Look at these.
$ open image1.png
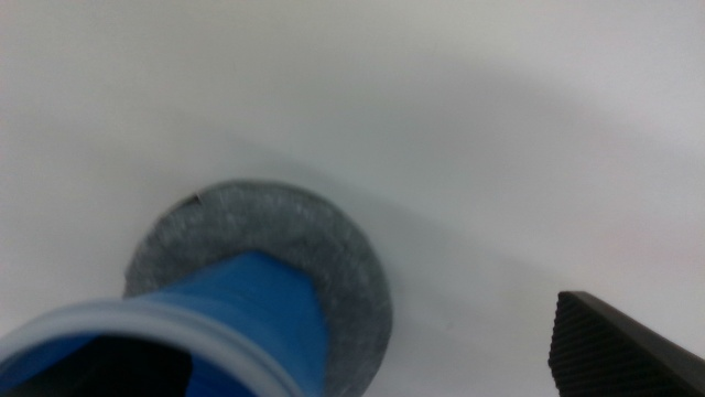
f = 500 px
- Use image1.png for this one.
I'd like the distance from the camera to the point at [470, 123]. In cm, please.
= 15
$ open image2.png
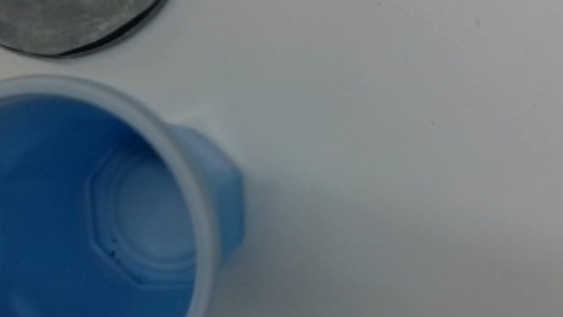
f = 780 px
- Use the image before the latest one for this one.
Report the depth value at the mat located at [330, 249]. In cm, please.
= 15
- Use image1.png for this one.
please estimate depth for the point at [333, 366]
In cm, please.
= 16
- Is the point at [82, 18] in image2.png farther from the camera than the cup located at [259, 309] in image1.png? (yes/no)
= yes
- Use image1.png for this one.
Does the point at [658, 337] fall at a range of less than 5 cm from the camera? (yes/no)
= no
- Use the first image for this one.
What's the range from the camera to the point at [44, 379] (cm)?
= 8
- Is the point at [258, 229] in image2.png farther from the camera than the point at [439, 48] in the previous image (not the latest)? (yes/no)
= yes
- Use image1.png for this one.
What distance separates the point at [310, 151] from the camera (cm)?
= 15
